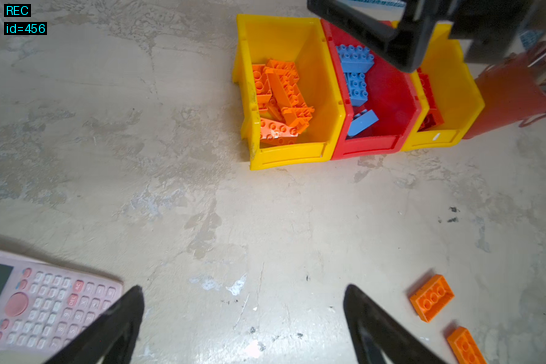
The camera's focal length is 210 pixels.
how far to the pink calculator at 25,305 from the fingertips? About 0.261 m.
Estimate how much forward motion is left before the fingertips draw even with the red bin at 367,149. About 0.227 m.
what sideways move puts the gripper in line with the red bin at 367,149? Right by 0.190 m.
